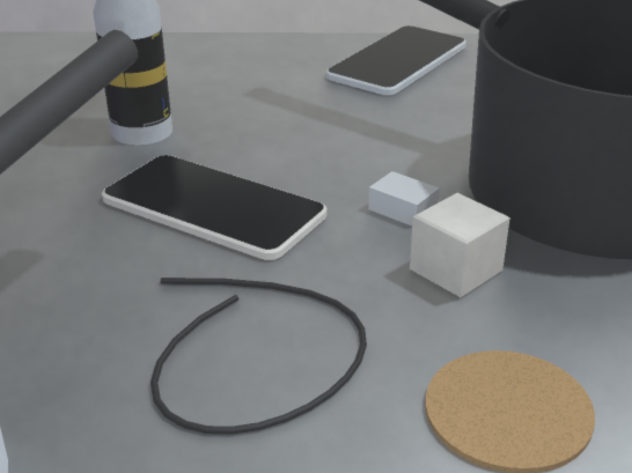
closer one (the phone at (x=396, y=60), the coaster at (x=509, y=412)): the coaster
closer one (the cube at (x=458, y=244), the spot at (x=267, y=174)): the cube at (x=458, y=244)
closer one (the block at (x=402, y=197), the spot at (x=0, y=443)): the spot at (x=0, y=443)
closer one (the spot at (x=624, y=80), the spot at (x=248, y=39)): the spot at (x=624, y=80)
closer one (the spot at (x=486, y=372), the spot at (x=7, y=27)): the spot at (x=486, y=372)
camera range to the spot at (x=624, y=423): 45 cm
